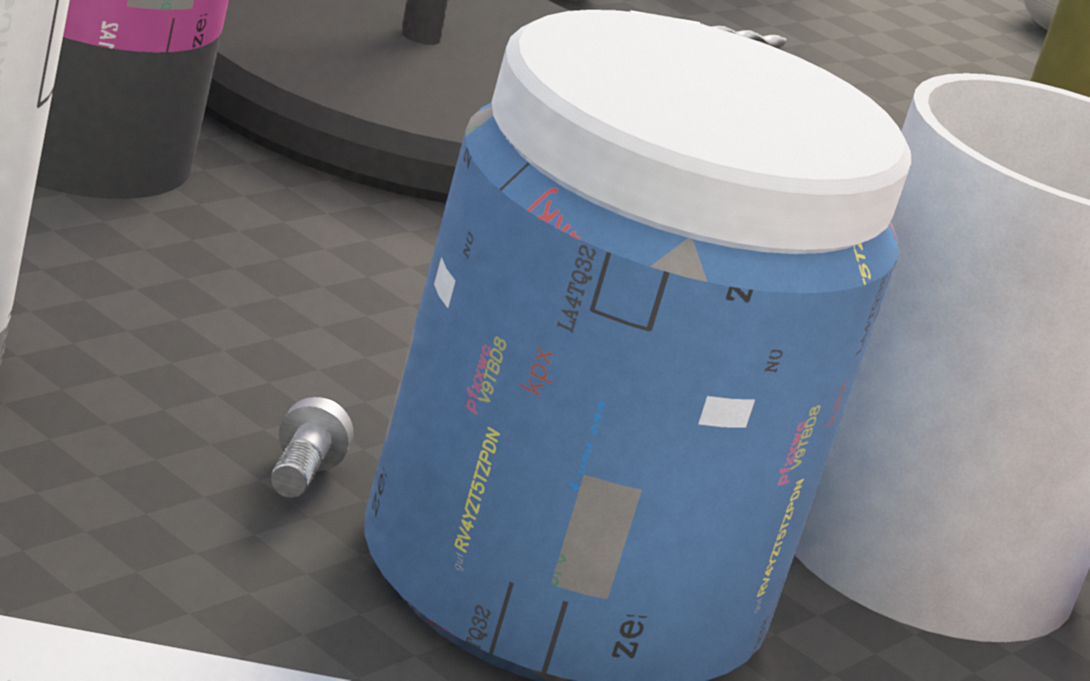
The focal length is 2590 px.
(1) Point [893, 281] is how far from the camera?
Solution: Roughly 54.1cm from the viewpoint.
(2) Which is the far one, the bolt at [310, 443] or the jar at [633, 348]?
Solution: The bolt, by depth.
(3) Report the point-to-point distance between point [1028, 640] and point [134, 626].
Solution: Roughly 20.0cm in a straight line.
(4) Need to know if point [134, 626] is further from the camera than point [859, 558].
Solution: No.
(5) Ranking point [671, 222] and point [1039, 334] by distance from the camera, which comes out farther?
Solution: The more distant is point [1039, 334].
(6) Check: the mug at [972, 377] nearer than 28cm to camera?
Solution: No.
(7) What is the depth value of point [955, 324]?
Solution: It's 53.0cm away.
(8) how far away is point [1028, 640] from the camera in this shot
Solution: Roughly 56.3cm.
